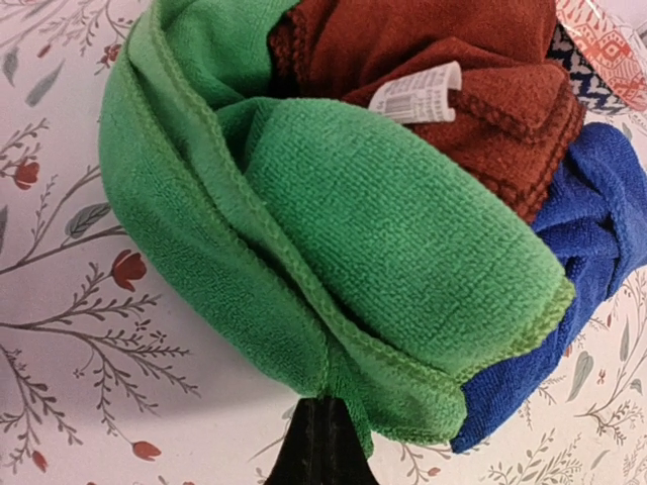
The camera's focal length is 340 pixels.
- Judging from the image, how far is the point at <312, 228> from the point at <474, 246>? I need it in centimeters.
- 3.5 cm
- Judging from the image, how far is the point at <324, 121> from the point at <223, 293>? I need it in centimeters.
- 5.4 cm
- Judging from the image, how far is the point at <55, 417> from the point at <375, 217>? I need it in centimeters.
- 15.0 cm
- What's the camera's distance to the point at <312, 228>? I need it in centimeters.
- 7.7 cm
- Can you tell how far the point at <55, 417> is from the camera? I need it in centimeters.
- 10.1 cm
